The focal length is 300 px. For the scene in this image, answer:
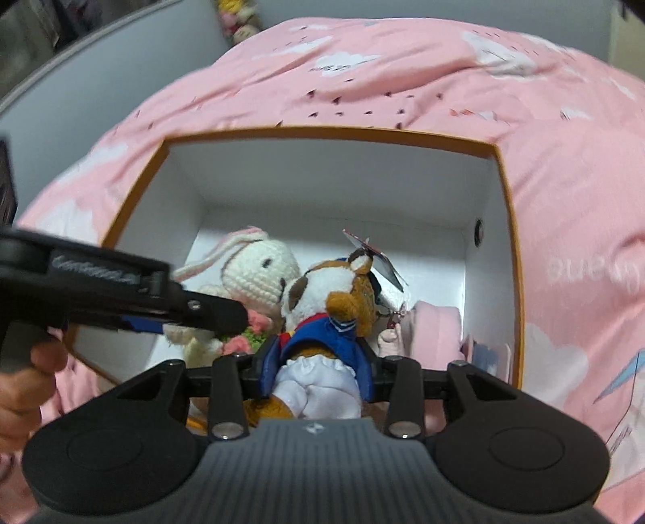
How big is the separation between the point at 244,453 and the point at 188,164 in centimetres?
30.2

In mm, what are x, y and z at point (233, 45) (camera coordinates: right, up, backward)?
(-597, 1621, -1660)

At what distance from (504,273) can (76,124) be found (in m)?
1.65

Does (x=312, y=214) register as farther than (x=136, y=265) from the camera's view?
Yes

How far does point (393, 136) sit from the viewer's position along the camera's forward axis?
0.20 m

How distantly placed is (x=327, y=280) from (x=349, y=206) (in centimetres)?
15.4

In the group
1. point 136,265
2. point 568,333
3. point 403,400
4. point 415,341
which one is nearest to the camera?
point 403,400

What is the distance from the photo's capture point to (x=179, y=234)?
0.31 meters

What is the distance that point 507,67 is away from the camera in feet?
1.47

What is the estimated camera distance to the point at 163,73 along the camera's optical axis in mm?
1319

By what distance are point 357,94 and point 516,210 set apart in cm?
31.0

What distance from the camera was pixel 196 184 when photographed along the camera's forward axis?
0.31 meters

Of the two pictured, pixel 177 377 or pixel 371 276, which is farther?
pixel 371 276

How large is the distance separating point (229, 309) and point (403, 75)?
480 mm

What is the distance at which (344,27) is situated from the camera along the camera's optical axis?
79.2 cm

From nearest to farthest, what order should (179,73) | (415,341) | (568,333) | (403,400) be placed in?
(403,400), (415,341), (568,333), (179,73)

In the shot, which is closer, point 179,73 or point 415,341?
point 415,341

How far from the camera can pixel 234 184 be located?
30.1 centimetres

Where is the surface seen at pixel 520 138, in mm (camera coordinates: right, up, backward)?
(221, 146, -250)

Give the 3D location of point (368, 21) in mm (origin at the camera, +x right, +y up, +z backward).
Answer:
(191, 931, -826)

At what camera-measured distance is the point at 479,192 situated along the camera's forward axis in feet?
0.72

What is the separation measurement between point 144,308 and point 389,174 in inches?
8.21

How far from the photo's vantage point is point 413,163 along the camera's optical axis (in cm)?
21.9
